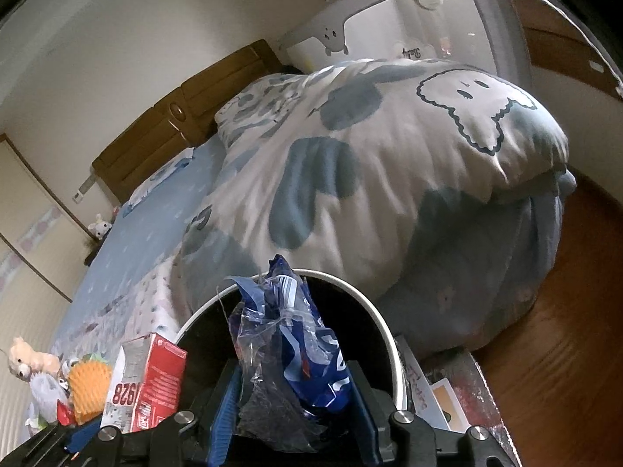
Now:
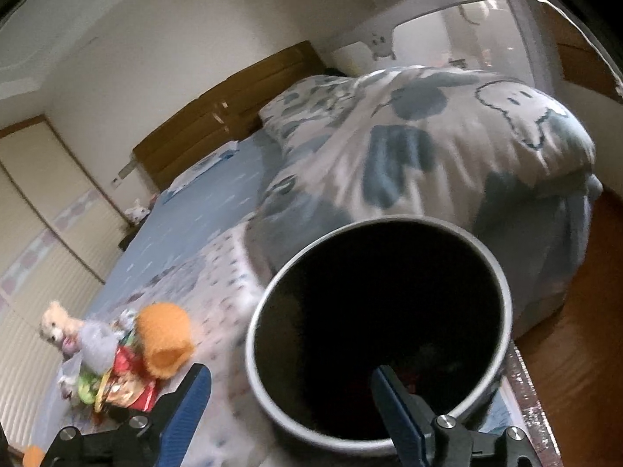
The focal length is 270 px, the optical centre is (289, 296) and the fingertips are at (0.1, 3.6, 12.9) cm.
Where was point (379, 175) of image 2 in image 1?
[289, 206]
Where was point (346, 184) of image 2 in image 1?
[255, 218]
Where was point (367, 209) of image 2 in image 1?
[272, 252]
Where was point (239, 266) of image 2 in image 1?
[158, 314]
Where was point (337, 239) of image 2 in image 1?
[234, 295]
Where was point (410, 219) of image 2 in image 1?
[305, 273]
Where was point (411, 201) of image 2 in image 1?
[324, 237]
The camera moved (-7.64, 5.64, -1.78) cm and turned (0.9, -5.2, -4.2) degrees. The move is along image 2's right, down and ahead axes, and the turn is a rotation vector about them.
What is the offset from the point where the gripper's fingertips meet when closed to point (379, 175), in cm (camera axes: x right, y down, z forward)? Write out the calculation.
Match in image 1: (289, 206)
Lens distortion: too large to triangulate
Depth by eye ≈ 28.6 cm
Right of the camera ≈ 10.7 cm
Down from the camera ≈ -14.5 cm
From the fingertips = (right, down, depth) - fingertips = (10.7, -14.5, 28.6) - (0.1, 3.6, 12.9) = (10.6, -18.1, 15.7) cm
Is that point where the fingertips would close? no
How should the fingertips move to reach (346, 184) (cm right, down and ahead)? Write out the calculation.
Match in image 1: (255, 218)
Lens distortion: too large to triangulate
Depth by eye ≈ 31.1 cm
Right of the camera ≈ 7.1 cm
Down from the camera ≈ -14.1 cm
From the fingertips = (right, down, depth) - fingertips = (7.1, -14.1, 31.1) - (0.1, 3.6, 12.9) = (7.0, -17.7, 18.2) cm
Is that point where the fingertips would close? no
